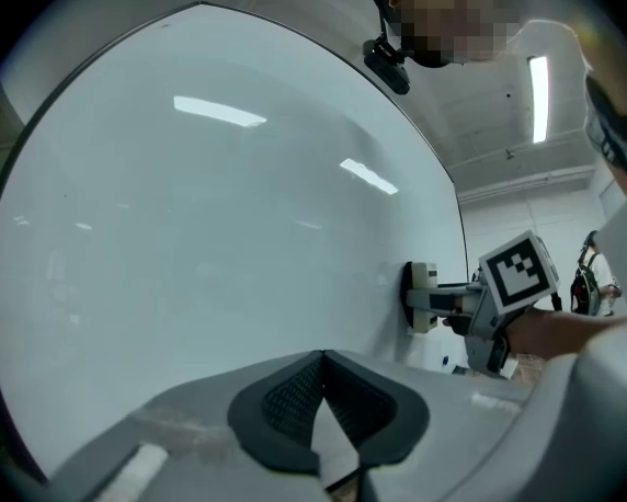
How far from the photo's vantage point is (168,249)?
9.6cm

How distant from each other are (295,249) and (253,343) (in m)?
0.090

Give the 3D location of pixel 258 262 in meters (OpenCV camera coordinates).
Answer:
(-0.045, 0.009, 0.132)

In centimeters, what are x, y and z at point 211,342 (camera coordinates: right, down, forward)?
(-7.7, 6.7, 10.1)

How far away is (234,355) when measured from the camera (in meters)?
0.108

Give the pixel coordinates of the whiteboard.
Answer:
(205, 224)

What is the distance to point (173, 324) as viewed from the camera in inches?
3.52

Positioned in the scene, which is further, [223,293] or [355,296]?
[355,296]

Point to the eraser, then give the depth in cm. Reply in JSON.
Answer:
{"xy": [420, 277], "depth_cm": 23.4}

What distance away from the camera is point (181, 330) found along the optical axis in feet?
0.300

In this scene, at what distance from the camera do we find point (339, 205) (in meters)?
0.190

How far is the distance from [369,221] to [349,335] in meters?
0.149

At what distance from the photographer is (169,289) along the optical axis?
9.2 centimetres

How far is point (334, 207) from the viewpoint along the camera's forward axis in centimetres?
18.6

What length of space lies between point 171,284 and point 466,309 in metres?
0.305

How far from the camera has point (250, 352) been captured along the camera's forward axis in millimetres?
115

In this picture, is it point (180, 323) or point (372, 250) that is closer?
point (180, 323)

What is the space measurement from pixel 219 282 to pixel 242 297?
0.021m
